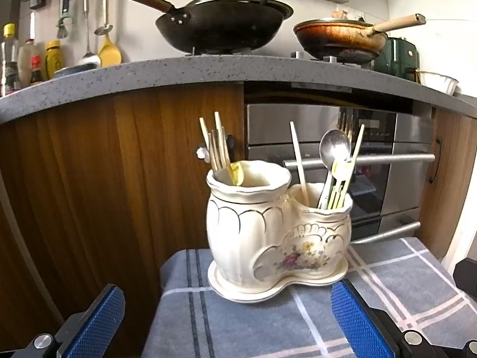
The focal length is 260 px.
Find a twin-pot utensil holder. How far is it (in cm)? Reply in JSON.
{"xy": [273, 229], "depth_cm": 24.7}
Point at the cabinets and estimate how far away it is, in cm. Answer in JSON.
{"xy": [80, 186], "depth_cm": 39.9}
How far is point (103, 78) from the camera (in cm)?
31.4
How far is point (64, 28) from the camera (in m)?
0.599
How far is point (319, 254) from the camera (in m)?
0.276
